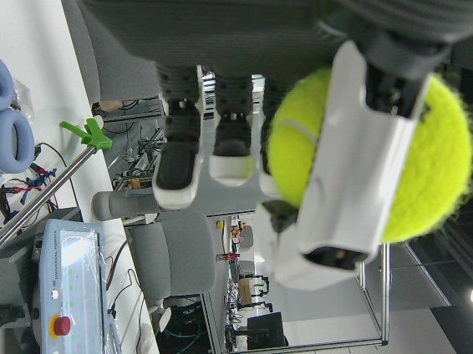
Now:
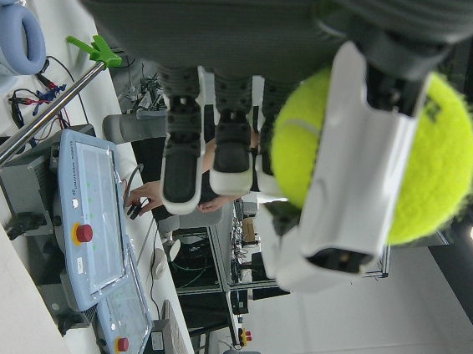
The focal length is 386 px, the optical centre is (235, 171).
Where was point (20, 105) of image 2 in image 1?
[8, 195]
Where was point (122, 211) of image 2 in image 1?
[105, 293]
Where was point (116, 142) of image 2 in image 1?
[104, 218]
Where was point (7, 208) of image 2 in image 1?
out of view
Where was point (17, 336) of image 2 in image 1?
out of view
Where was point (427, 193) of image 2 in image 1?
moved
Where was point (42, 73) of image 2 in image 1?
[33, 161]
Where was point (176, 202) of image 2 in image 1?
moved
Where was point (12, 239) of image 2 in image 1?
out of view
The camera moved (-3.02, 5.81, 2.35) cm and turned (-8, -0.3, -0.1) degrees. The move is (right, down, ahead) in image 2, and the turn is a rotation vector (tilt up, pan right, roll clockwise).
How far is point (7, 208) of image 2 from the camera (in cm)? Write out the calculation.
Match in image 1: out of view, so can't triangulate
Depth by eye ≈ 59.9 cm
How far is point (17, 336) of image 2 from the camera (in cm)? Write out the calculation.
Match in image 1: out of view, so can't triangulate
Depth by eye ≈ 47.5 cm
